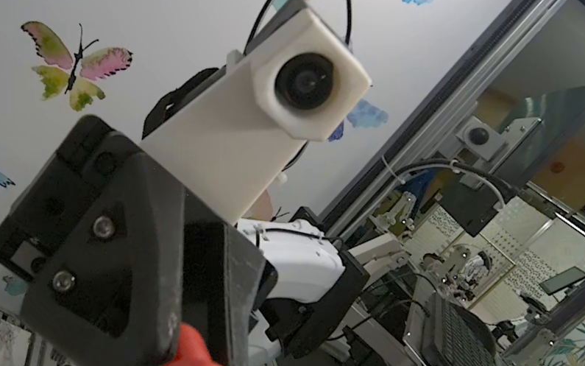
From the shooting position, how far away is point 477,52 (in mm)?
752

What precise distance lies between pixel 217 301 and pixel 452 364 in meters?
0.561

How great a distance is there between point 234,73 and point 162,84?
520 millimetres

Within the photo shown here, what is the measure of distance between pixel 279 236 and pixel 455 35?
0.453 metres

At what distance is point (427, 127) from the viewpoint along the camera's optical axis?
75.1 cm

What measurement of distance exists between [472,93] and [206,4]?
1.261 feet

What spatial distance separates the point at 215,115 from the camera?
0.571ft

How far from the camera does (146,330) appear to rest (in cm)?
11.3

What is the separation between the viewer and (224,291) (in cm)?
14.4

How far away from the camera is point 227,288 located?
146mm

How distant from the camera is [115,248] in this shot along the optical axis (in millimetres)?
145

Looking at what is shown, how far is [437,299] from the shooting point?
869 mm

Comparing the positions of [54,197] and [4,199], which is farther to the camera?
[4,199]

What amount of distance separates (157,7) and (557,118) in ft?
1.680

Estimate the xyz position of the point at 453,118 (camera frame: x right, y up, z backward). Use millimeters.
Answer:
(213, 86, -761)

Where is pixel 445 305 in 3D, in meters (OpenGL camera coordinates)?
(0.229, -0.181, -0.876)

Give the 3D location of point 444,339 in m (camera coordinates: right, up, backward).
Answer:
(0.183, -0.186, -0.706)

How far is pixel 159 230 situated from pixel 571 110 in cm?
66.3

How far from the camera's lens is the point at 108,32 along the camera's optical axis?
0.599 meters
